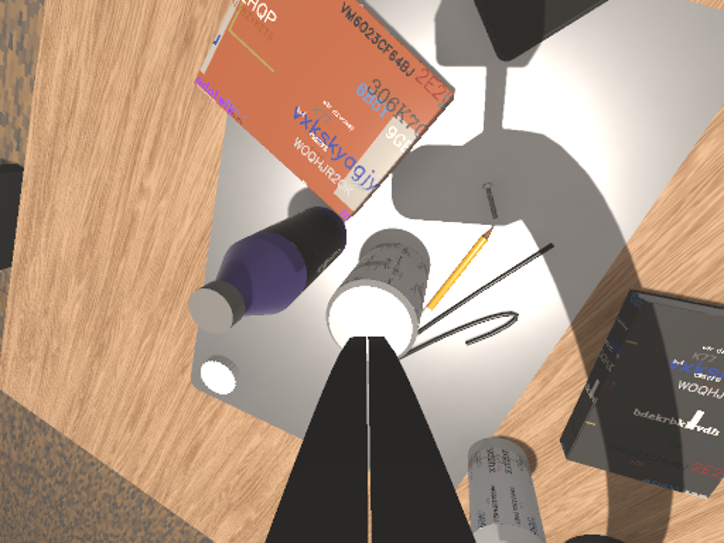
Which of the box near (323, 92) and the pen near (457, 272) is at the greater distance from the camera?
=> the pen
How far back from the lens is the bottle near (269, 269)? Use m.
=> approx. 0.233 meters
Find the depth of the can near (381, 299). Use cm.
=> approx. 25.6 centimeters
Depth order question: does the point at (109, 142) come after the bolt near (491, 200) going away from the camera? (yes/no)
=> yes
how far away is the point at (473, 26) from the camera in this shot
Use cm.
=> approx. 27.6 centimeters
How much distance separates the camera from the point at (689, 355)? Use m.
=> approx. 0.296 meters
